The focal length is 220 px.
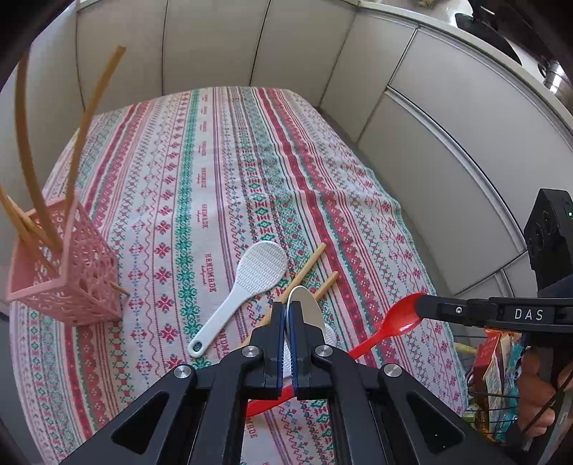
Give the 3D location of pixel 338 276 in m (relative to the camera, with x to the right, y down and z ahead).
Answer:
(0.057, 0.028, 0.244)

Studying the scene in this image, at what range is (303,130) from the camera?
15.20 inches

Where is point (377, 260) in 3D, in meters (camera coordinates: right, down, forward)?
(0.115, 0.012, 0.269)

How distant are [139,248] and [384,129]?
873 millimetres

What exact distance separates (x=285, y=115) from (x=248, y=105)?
0.290 ft

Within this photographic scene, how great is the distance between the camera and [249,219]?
250 mm

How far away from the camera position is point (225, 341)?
7.14 inches

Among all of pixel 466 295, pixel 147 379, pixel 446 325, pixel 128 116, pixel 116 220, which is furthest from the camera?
pixel 466 295

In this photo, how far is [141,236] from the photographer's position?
0.672 ft

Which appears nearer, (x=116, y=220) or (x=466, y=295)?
(x=116, y=220)

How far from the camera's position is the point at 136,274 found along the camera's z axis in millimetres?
185

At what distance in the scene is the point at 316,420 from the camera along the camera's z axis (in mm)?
162

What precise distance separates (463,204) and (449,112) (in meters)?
0.289

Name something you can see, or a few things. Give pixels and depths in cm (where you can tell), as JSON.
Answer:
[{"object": "red spoon", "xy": [398, 322], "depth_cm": 16.0}, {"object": "pink basket", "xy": [68, 275]}, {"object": "striped worktop", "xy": [222, 150], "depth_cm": 30.8}, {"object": "white rice paddle", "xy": [247, 286], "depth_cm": 20.9}, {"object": "white spoon", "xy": [304, 304]}]

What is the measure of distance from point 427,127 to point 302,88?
2.229 feet

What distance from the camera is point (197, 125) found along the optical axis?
0.331 m

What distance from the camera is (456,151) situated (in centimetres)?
46.5
